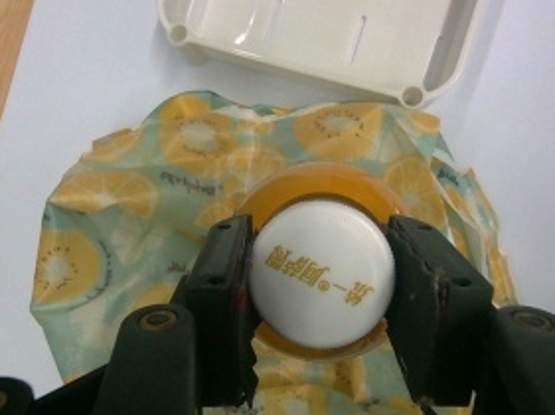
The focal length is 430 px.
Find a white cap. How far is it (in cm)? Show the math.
Location: (322, 259)
Edge pixels: (313, 346), (331, 203)
Apparent size = sqrt((331 - 313)^2 + (346 - 203)^2) = 144 px
Actual size: about 3.1 cm
Distance = focal length * actual size / apparent size = 430 * 3.1 / 144 = 9.3 cm
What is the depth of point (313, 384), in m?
0.255
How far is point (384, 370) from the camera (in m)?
0.255
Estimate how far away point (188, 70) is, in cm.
32.6
